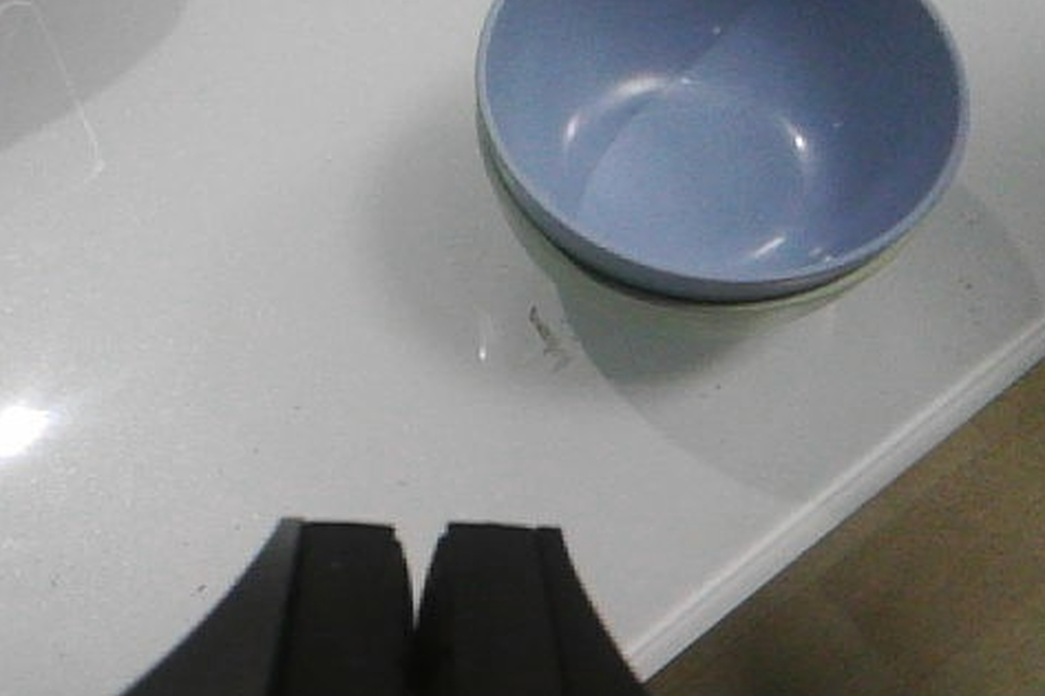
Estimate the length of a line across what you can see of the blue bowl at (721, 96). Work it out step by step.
Physical size ≈ 13.2 cm
Opposite edges: (480, 100), (964, 100)
Apparent size = 964 - 480 = 484 px
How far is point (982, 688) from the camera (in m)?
1.019
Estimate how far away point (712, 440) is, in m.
0.330
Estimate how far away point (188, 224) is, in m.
0.377
